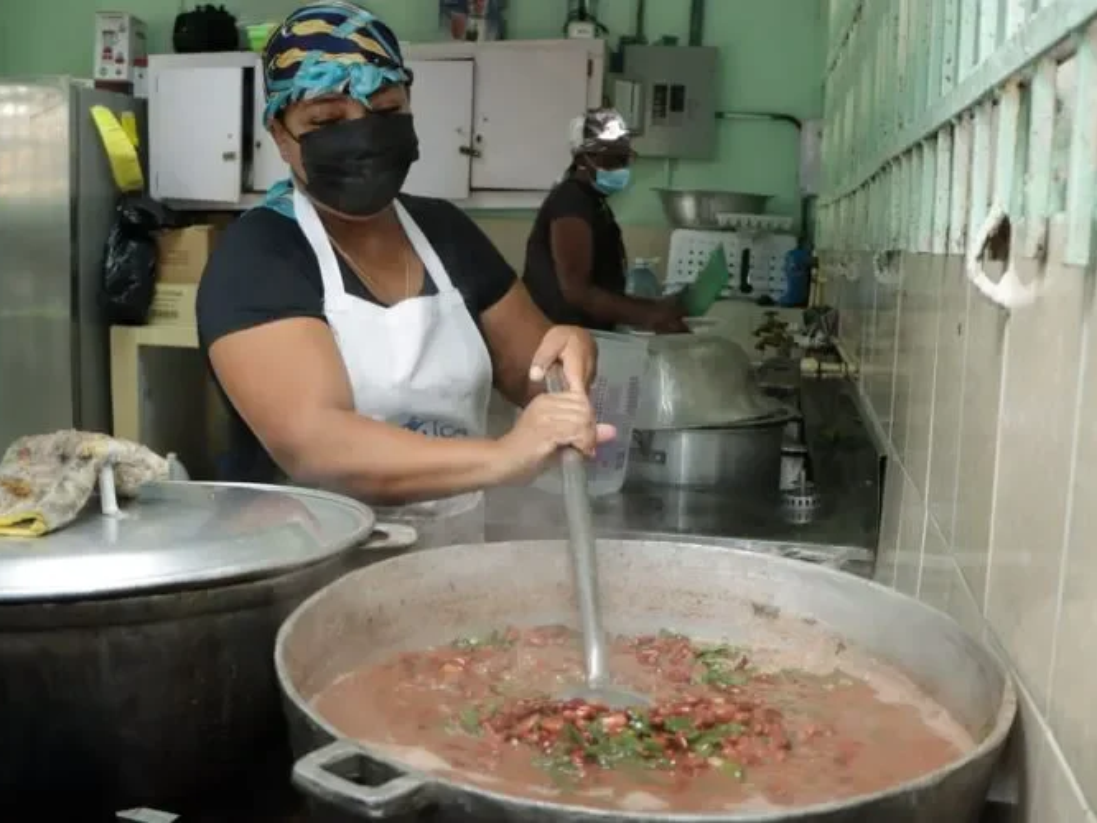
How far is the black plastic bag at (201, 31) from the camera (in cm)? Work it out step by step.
Edges: (172, 31), (239, 31)
Real span ≈ 27.8 cm
Span in the image = 239 - 172 = 67 px
Focal length ≈ 1170 px
Distance from the camera = focal length × real span / span in the image = 1170 × 27.8 / 67 = 485.5 cm
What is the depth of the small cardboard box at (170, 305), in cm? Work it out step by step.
Edges: (152, 305), (196, 305)
Real span ≈ 17.1 cm
Span in the image = 196 - 152 = 44 px
Distance from the camera = focal length × real span / span in the image = 1170 × 17.1 / 44 = 454.7 cm
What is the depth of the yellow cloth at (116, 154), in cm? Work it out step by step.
Edges: (103, 105), (134, 191)
Real span ≈ 35.8 cm
Span in the image = √((134 - 103)² + (191 - 105)²) = 91 px
Distance from the camera = focal length × real span / span in the image = 1170 × 35.8 / 91 = 460.3 cm
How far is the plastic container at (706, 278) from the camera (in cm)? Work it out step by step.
Edges: (727, 258), (685, 313)
Real span ≈ 19.7 cm
Span in the image = √((727 - 685)² + (313 - 258)²) = 69 px
Distance from the camera = focal length × real span / span in the image = 1170 × 19.7 / 69 = 334.0 cm
